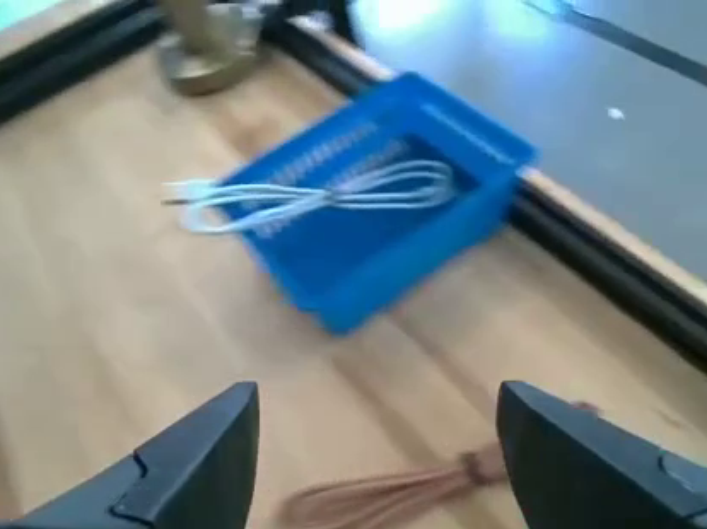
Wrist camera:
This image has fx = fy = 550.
> Does the hand's line of travel pass the blue basket at (374, 171) at a distance of 3.8 cm or less?
yes
> So how far away from us is the blue basket at (374, 171) in this picture? Round it.
37 cm
